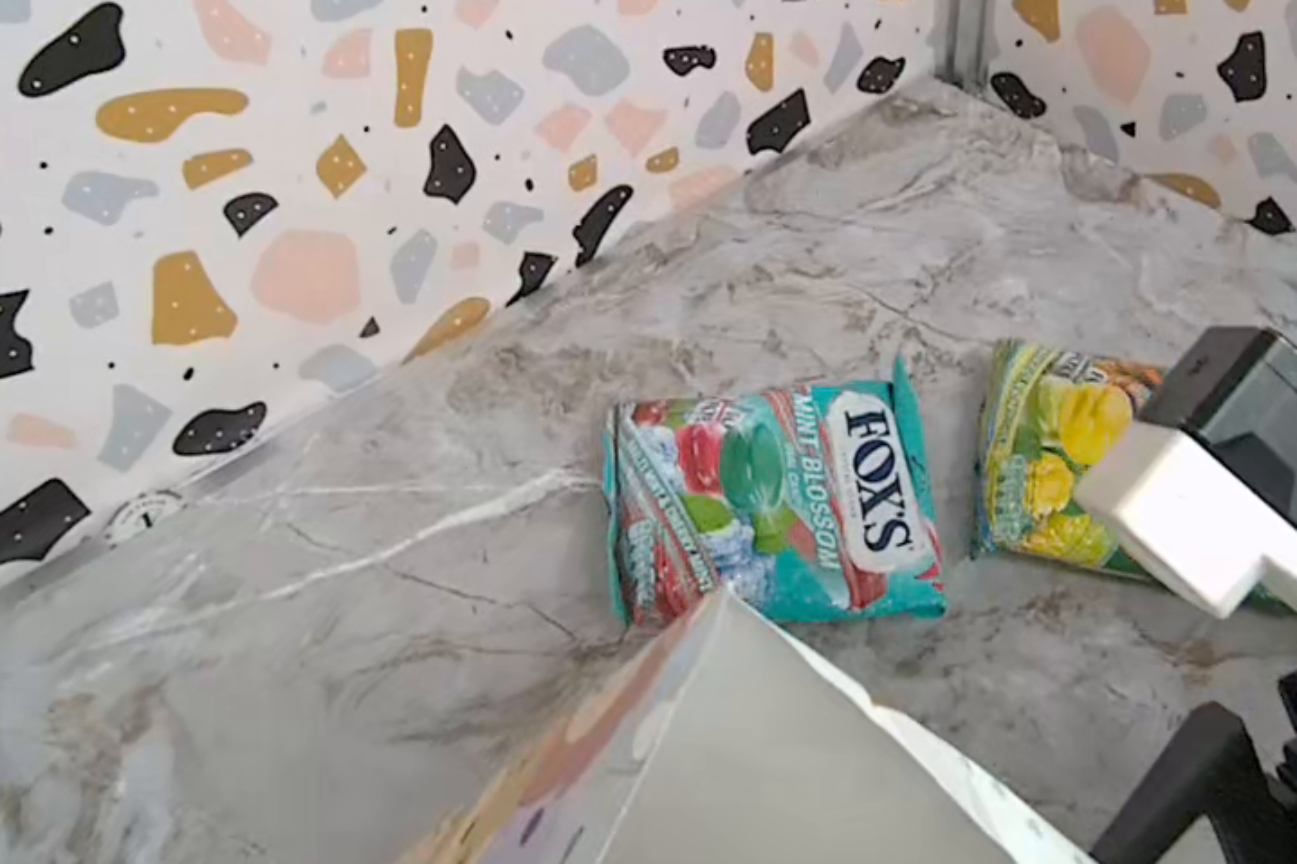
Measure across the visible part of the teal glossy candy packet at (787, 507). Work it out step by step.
Physical size ≈ 14.2 cm
Opposite edges: (612, 532), (928, 488)
Apparent size = sqrt((928 - 612)^2 + (532 - 488)^2) = 319 px
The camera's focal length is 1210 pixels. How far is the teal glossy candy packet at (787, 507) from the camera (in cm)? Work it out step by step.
Distance = focal length * physical size / apparent size = 1210 * 14.2 / 319 = 53.9 cm
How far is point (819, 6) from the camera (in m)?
0.794
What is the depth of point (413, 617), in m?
0.536
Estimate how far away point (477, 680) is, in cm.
51.1
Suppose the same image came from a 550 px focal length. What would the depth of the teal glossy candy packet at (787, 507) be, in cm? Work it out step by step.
Distance = focal length * physical size / apparent size = 550 * 14.2 / 319 = 24.5 cm
